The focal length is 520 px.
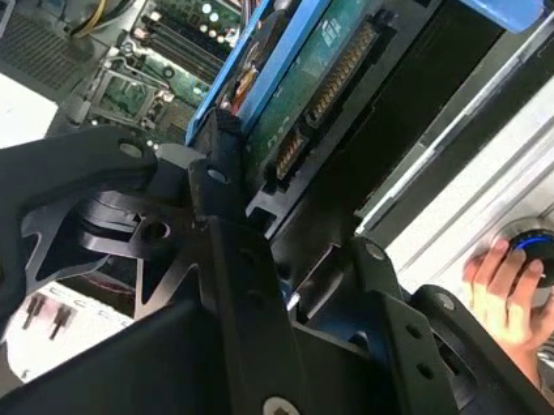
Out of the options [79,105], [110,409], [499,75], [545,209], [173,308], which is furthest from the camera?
[545,209]

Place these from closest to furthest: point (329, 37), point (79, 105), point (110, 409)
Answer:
1. point (110, 409)
2. point (329, 37)
3. point (79, 105)

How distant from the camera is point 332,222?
13.3 cm

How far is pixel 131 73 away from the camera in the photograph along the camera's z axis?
0.470 m

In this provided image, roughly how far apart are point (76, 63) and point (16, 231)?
0.382 meters

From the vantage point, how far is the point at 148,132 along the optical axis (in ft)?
1.668

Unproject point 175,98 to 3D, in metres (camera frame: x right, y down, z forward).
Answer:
(-0.098, -0.105, 0.492)

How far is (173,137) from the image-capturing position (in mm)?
514

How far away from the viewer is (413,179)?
14.74 inches

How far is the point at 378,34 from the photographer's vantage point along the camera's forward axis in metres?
0.114

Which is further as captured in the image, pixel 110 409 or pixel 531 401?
pixel 531 401

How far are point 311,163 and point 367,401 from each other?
60 mm

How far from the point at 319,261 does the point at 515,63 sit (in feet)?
0.887

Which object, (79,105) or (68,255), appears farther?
(79,105)

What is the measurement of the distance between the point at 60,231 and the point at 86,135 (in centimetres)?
2.0

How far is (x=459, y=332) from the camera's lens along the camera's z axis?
4.53 inches

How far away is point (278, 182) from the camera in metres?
0.130

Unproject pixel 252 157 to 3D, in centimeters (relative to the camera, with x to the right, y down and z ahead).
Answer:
(-0.7, -1.4, 14.2)

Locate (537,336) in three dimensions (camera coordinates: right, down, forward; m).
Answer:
(0.298, 0.148, 0.622)

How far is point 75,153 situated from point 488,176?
54.9 cm

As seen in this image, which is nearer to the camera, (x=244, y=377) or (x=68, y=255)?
(x=244, y=377)

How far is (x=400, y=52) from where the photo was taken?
0.380ft

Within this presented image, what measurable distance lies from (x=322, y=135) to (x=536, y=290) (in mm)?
553
